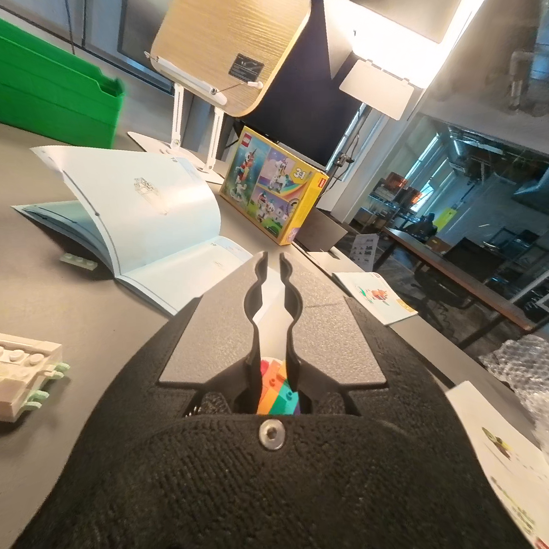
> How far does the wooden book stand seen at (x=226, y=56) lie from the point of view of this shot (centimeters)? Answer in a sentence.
The distance from the camera to the wooden book stand seen at (x=226, y=56) is 45.1 cm.
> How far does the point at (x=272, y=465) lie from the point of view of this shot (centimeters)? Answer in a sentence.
The distance from the camera to the point at (x=272, y=465) is 4.5 cm.
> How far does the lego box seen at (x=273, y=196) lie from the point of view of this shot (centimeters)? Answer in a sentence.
The distance from the camera to the lego box seen at (x=273, y=196) is 42.0 cm.
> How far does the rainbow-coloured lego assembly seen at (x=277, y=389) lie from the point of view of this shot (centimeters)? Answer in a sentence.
The distance from the camera to the rainbow-coloured lego assembly seen at (x=277, y=389) is 17.6 cm.
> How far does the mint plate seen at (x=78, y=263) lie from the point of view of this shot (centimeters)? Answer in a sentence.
The distance from the camera to the mint plate seen at (x=78, y=263) is 19.4 cm.
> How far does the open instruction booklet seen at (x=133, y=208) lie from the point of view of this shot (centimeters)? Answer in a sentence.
The distance from the camera to the open instruction booklet seen at (x=133, y=208) is 22.3 cm.
